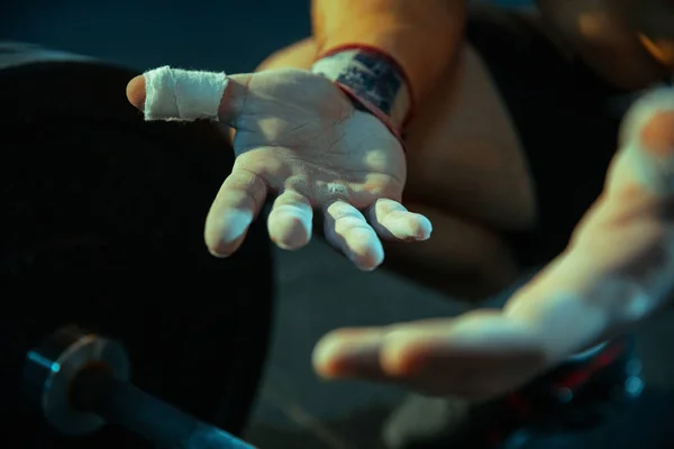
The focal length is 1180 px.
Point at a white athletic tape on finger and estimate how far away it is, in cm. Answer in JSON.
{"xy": [183, 94], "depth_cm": 66.5}
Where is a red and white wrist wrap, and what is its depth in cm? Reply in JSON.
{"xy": [370, 82], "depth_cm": 79.3}
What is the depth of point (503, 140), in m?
0.899
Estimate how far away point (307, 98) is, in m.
0.719
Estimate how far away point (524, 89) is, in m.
0.947
